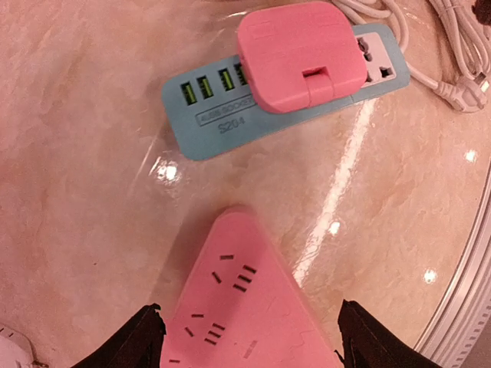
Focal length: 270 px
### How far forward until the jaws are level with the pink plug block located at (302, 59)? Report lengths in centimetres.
That'd be 7.8 cm.

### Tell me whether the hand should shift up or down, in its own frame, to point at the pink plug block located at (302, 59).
For pointing at the pink plug block located at (302, 59), the required vertical shift in gripper coordinates is up.

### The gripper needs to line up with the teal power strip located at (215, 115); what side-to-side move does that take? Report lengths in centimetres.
Roughly 1.7 cm to the left for the teal power strip located at (215, 115).

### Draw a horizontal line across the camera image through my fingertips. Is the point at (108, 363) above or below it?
In the camera image, the point at (108, 363) is below the fingertips.

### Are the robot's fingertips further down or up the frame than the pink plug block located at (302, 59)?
In the frame, the robot's fingertips appear further down.

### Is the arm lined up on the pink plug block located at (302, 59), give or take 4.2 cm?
No.

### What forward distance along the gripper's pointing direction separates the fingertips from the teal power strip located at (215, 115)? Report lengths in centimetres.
That'd be 7.9 cm.

